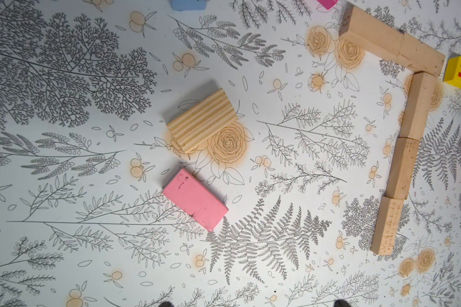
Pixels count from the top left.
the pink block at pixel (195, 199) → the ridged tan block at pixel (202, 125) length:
6.5 cm
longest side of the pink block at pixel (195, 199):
6.1 cm
